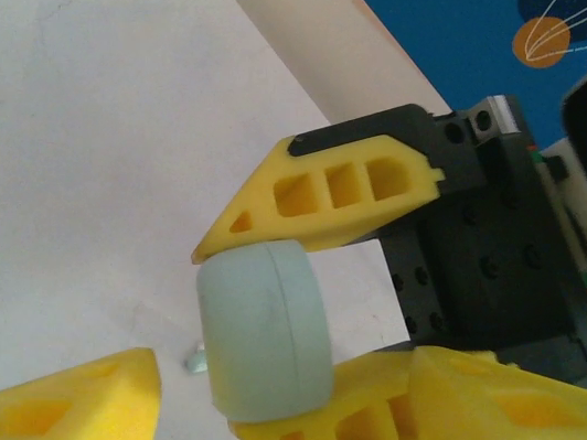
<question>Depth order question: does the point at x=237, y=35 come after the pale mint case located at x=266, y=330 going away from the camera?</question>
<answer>Yes</answer>
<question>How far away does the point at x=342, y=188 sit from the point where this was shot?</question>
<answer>It's roughly 111 millimetres from the lens.</answer>
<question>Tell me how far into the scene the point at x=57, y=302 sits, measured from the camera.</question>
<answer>It's 309 millimetres away.</answer>
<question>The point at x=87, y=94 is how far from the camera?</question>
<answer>Roughly 412 millimetres.</answer>
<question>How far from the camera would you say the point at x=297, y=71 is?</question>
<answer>736 millimetres.</answer>
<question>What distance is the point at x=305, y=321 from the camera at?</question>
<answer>It's roughly 91 millimetres from the lens.</answer>
